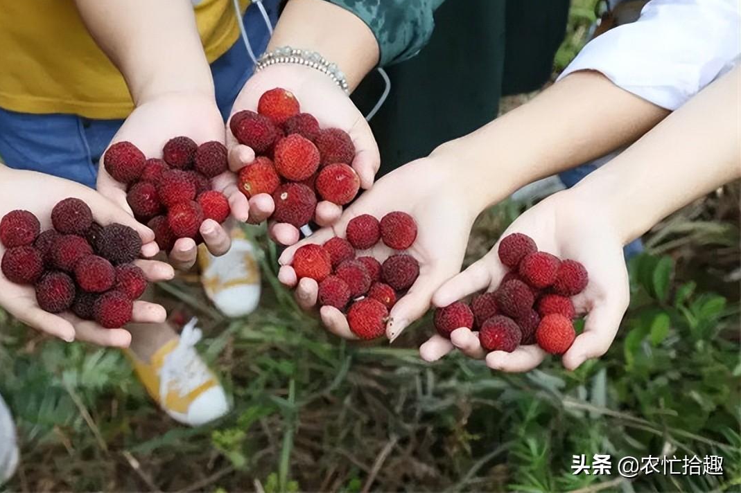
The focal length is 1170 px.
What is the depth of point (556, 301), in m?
0.89
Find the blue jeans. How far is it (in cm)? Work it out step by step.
Pixel: (95, 135)
Edges: (0, 155), (269, 38)
Apparent size = sqrt((269 - 0)^2 + (155 - 38)^2) = 293 px
True size ≈ 27.6 cm
Distance from the camera = focal length * true size / apparent size = 1170 * 27.6 / 293 = 110.2 cm
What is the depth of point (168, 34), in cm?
96.8
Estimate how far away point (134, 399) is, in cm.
127.0
